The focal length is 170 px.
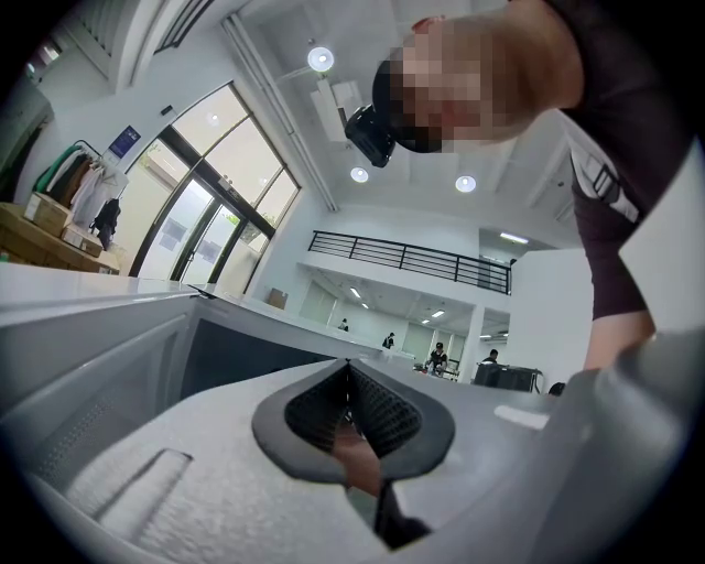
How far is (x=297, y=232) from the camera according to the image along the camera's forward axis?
14.756 ft

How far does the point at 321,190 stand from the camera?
184.88 inches

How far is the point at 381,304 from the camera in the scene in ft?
18.670

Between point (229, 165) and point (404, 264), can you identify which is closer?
point (229, 165)

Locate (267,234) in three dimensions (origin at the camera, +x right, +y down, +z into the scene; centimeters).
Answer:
(-211.4, -119.6, 390.6)

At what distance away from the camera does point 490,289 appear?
3.526 metres

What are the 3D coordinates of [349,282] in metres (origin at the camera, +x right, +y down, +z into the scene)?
(-0.009, 0.052, 5.008)

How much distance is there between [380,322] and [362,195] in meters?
4.490

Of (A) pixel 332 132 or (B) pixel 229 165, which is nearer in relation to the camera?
(B) pixel 229 165

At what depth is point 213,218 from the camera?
2.665 meters

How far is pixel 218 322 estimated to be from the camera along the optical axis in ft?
0.574

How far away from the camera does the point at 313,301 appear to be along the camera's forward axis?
564.0 cm

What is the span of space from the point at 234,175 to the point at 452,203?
5689mm

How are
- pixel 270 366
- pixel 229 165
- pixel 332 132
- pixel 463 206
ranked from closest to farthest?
pixel 270 366 → pixel 229 165 → pixel 332 132 → pixel 463 206

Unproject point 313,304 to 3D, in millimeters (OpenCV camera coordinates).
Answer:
(-1274, 829, 5667)

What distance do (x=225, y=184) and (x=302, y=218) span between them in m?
2.233

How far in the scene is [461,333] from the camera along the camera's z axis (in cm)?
523.5

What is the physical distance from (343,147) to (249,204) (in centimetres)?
294.5

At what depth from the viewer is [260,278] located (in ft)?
12.200

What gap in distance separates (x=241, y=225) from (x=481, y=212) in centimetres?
637.3

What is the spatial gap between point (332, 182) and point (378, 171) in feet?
4.978

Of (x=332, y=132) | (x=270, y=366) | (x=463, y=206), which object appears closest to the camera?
(x=270, y=366)

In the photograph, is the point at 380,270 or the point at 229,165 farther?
the point at 380,270
